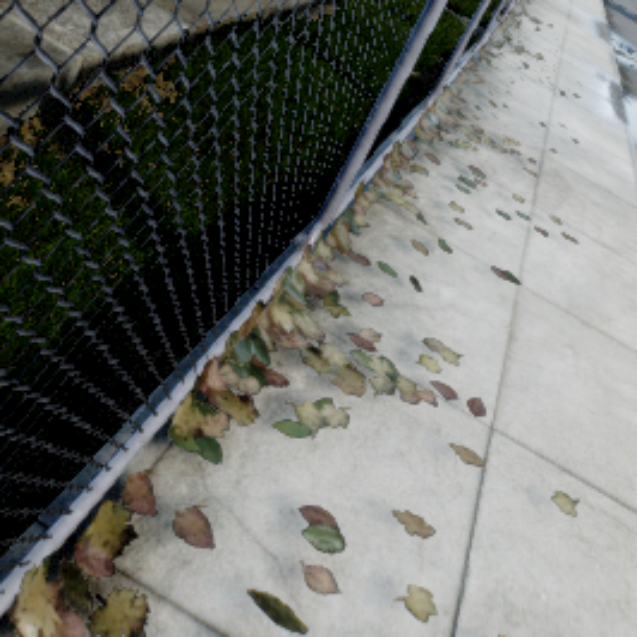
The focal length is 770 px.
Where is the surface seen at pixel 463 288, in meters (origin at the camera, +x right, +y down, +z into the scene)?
(1.03, -0.24, 5.32)

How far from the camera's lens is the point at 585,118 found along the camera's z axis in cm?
1140

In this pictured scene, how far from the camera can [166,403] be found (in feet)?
10.1

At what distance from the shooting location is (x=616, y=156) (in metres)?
10.3

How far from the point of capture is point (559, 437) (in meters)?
4.41

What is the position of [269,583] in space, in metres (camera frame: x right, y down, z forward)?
(-0.16, 0.94, 2.91)

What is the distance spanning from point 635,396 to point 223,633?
3.55 m

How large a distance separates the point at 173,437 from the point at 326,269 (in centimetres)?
178

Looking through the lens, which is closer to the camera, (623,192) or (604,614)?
(604,614)

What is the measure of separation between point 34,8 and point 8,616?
16.0 ft

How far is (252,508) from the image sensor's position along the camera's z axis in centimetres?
313

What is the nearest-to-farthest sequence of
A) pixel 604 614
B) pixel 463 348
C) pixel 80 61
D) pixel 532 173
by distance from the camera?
pixel 604 614 < pixel 463 348 < pixel 80 61 < pixel 532 173

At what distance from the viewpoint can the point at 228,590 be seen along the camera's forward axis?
2.82 m

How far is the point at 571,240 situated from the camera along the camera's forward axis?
6.75 m

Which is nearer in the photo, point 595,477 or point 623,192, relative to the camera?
point 595,477

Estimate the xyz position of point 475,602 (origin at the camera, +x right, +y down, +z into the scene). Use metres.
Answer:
(0.66, 1.14, 3.24)

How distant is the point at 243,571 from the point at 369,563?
549mm

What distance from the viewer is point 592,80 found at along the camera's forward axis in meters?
14.5

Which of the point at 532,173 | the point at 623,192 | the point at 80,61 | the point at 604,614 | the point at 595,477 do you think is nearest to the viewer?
the point at 604,614

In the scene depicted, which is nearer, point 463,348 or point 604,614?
point 604,614

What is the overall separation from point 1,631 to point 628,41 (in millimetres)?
27754

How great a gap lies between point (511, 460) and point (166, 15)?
520 cm

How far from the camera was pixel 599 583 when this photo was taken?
3.64m
